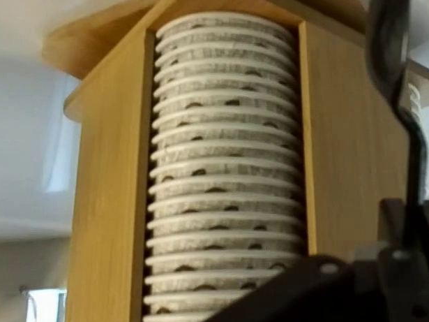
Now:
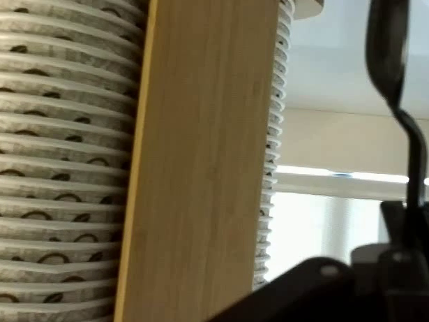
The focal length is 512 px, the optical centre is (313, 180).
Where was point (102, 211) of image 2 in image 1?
hidden
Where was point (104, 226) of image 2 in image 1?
hidden
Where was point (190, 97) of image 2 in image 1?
[349, 193]
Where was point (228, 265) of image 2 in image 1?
out of view
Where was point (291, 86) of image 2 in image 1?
hidden
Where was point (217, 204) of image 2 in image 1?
hidden
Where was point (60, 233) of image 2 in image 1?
out of view
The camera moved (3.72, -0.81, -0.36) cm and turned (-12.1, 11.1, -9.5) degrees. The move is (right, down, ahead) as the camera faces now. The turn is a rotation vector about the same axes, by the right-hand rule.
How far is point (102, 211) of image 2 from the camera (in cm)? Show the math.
Match in image 1: hidden, so can't triangulate
Estimated depth ≈ 25.6 cm
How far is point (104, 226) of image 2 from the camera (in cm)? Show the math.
Match in image 1: hidden, so can't triangulate
Estimated depth ≈ 25.4 cm
